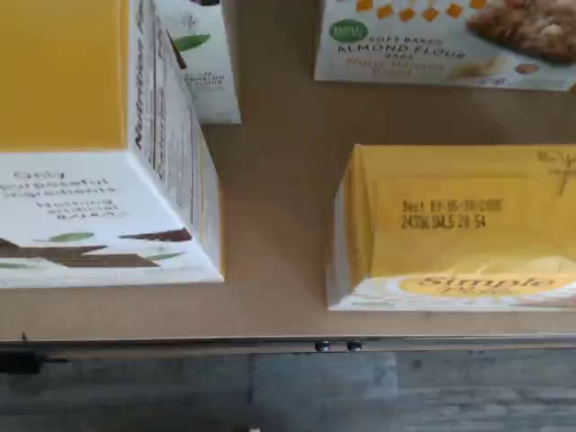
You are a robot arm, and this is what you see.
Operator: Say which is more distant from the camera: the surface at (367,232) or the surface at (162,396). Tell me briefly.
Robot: Farther: the surface at (162,396)
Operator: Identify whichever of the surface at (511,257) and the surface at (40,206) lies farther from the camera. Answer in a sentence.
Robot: The farther one is the surface at (511,257).
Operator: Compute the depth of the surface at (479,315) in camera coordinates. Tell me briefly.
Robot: 29.0 centimeters.
